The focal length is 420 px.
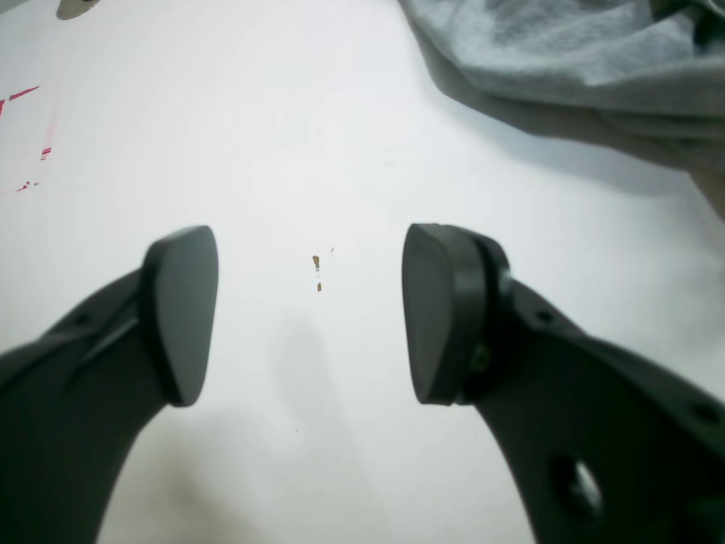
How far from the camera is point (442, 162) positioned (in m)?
0.25

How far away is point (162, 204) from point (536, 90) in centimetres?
25.6

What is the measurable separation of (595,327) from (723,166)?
0.315 ft

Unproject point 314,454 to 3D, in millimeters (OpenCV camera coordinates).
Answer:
(-23, 85, 192)

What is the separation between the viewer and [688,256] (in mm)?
194

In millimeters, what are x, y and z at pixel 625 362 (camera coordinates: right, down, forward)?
(39, 13, 66)

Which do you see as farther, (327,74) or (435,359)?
(327,74)

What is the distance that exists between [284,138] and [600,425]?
10.88 inches

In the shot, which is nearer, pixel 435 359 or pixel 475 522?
pixel 435 359

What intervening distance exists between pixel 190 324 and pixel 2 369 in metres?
0.04

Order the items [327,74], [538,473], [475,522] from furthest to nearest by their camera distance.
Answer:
[327,74], [475,522], [538,473]

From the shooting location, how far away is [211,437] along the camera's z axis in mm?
208

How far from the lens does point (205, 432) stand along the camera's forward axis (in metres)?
0.21

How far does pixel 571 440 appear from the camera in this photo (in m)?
0.07

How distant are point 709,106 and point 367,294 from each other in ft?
0.58

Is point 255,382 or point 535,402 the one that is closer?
point 535,402

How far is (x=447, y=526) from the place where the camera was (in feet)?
0.55

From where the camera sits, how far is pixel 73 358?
0.07 metres

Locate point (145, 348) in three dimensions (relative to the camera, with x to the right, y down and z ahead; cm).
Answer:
(-4.4, 1.6, 8.0)

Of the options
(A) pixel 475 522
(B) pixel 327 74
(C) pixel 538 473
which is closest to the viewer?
(C) pixel 538 473

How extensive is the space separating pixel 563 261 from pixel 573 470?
14.9cm

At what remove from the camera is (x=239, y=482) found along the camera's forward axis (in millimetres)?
194

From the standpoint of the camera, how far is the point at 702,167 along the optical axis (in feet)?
0.69
